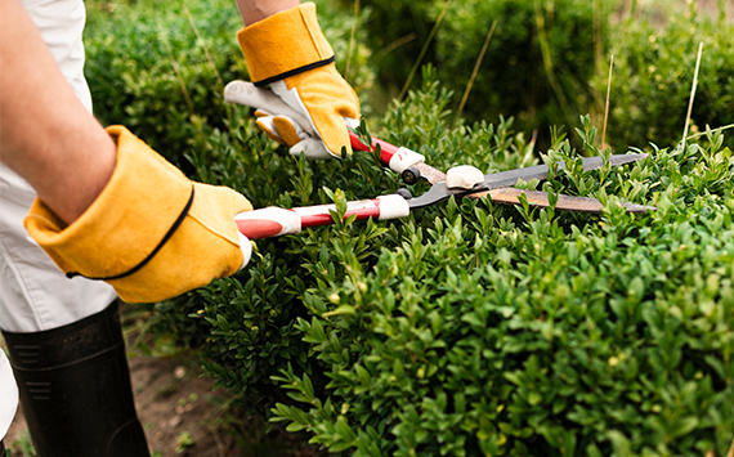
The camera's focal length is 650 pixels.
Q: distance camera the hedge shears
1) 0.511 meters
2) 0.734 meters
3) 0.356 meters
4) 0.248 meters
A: 2)
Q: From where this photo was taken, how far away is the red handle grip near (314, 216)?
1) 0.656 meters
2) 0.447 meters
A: 1)
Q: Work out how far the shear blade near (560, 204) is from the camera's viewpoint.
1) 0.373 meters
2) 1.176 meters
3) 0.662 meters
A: 3)
